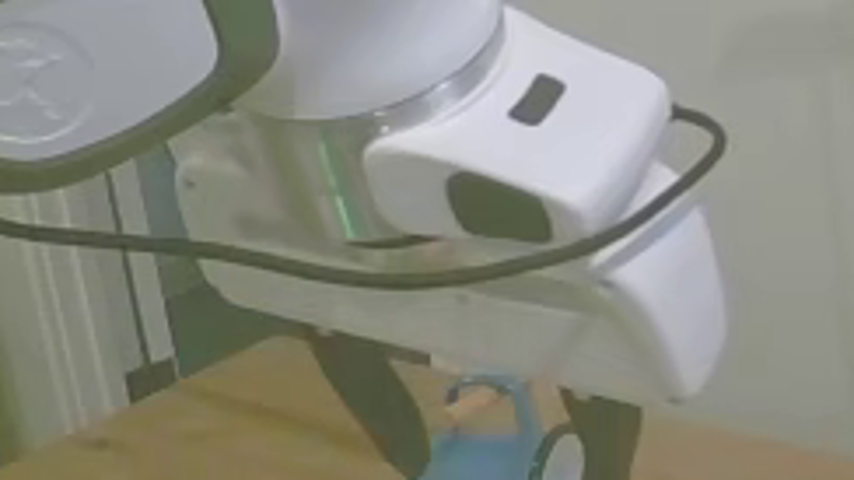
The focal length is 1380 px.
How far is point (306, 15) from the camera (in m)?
0.372
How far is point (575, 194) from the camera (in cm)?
38.3
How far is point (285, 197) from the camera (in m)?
0.433
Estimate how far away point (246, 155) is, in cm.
47.0
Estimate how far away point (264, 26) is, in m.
0.356
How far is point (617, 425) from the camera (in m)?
0.498
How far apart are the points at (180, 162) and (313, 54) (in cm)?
12.6
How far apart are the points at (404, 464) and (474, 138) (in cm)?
21.3
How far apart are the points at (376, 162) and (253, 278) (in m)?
0.132
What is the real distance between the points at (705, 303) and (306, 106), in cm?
14.0
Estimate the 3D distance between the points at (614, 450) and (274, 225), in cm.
14.8
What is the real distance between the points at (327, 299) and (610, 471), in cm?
12.2
